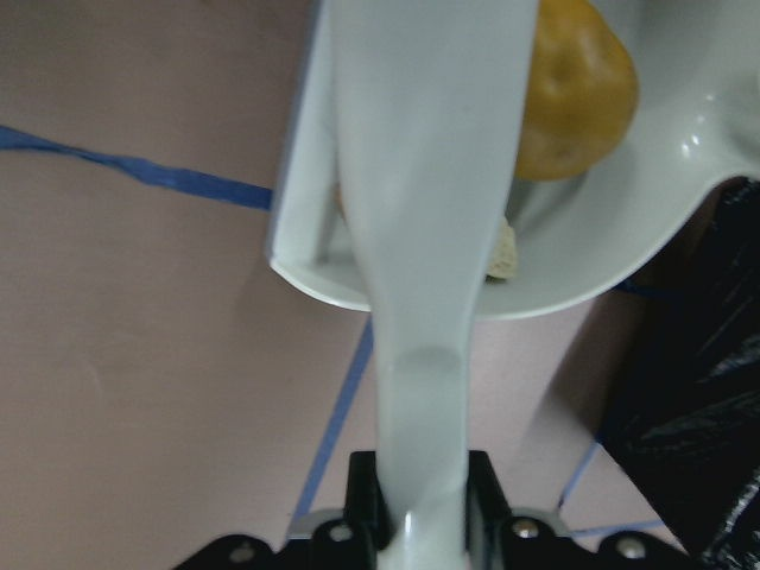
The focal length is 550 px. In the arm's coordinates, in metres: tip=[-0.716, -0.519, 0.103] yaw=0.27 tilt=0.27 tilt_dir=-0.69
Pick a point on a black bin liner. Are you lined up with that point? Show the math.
Black bin liner: pixel (682, 422)
Spot straight below the gripper: (425, 484)
Offset right in the picture ≈ 0.177 m
Offset up in the picture ≈ -0.075 m (measured in the arm's xy plane; from this camera angle, the point appears above the landing spot)
Picture right, in the arm's axes = (cos(yaw), sin(yaw)) = (cos(0.27), sin(0.27)) = (0.964, 0.267)
Picture up, in the arm's axes = (-sin(yaw), cos(yaw)) = (-0.267, 0.964)
Move = offset right * picture right + offset up * picture up = 0.177 * (0.964, 0.267) + (-0.075) * (-0.267, 0.964) = (0.191, -0.025) m
New position = tip + move = (-0.716, -0.519) + (0.191, -0.025) = (-0.525, -0.544) m
Length of the move = sqrt(0.191^2 + (-0.025)^2) = 0.193 m
Lined up (within 0.02 m)? 0.193 >= 0.02, so no
